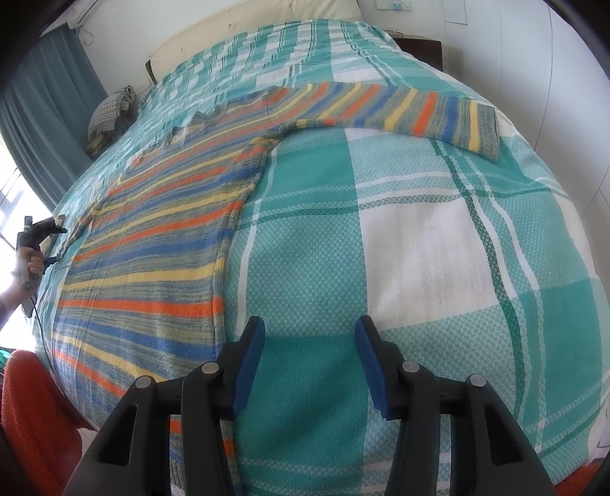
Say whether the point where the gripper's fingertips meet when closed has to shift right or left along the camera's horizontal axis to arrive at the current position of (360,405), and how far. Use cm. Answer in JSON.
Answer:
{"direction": "right", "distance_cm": 2.2}

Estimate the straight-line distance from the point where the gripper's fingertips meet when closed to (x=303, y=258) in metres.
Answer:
0.040

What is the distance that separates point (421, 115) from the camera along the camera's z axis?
0.182 meters

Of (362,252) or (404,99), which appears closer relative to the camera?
(362,252)

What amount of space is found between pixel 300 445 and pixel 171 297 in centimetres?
12.7

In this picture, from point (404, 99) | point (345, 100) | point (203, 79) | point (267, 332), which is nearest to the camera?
point (267, 332)

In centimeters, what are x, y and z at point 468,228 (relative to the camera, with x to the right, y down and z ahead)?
(9.5, -2.0, 11.5)

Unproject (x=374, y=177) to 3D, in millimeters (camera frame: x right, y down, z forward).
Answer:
(48, -62, 158)

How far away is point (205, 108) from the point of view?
40.4 cm

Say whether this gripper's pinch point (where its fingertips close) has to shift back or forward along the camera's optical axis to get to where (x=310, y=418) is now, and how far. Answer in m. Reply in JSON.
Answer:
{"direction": "back", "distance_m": 0.036}

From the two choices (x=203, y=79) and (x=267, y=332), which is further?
(x=203, y=79)

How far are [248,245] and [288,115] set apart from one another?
19.8 cm

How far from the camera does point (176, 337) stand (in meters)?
0.130

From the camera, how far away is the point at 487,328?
0.287 ft

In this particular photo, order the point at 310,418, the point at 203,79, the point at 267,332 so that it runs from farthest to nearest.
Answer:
the point at 203,79 → the point at 267,332 → the point at 310,418

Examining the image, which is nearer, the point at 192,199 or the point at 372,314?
the point at 372,314

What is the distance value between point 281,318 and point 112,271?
0.693 feet

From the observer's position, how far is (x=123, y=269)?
0.183 meters

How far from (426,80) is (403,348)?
0.352 m

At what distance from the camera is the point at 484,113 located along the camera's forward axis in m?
0.166

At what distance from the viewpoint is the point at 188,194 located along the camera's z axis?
0.720ft

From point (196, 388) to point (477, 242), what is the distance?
5.91 inches

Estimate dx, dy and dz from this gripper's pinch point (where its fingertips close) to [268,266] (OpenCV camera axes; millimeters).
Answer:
(-26, -34, 12)

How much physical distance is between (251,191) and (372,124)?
131 mm

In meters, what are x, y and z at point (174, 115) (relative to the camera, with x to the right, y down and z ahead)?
(-0.468, -0.510, 0.599)

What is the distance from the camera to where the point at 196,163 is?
259 mm

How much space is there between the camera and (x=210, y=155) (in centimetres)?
25.7
